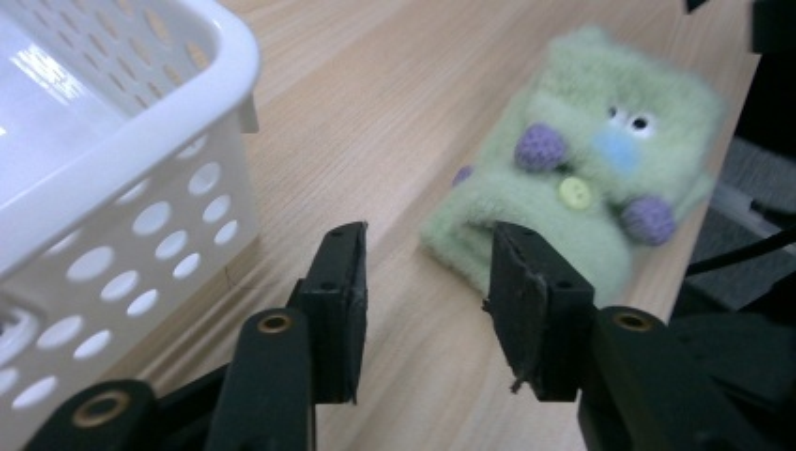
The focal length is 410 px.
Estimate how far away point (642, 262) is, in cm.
17.4
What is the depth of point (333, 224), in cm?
16.0
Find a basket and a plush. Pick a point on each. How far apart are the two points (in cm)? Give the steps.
Basket: pixel (128, 74), depth: about 13.7 cm
Plush: pixel (586, 173), depth: about 13.2 cm
Gap in the image plane: about 15.6 cm
Depth gap = 13.7 - 13.2 = 0.5 cm
Straight-line distance = sqrt(gap in the image plane^2 + depth gap^2) = sqrt(15.6^2 + 0.5^2) = 15.6 cm
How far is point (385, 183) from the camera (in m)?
0.17
